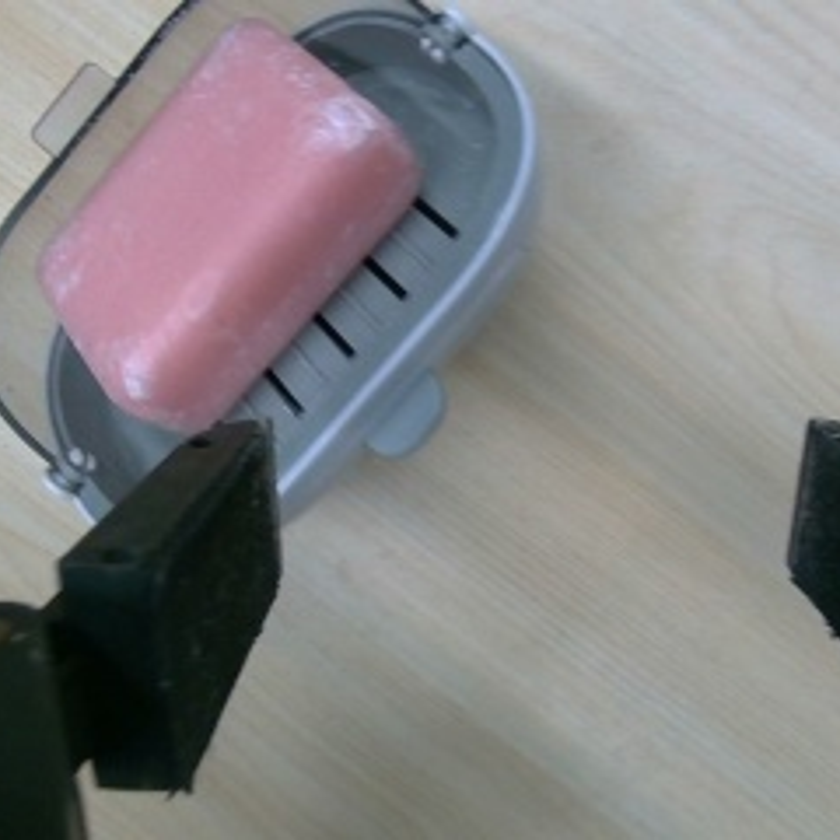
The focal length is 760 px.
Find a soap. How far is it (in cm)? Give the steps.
Position in the image: (229, 218)
Edge pixels: (97, 377), (347, 84)
Size in pixels = √((347 - 97)² + (377 - 84)²) = 385 px
Actual size ≈ 7.5 cm
Depth = focal length · actual size / size in pixels = 760 · 7.5 / 385 = 14.8 cm
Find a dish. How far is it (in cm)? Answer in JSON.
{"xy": [502, 229], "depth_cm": 15.7}
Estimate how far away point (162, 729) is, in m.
0.067
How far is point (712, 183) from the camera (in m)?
0.198
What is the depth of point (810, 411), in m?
0.200
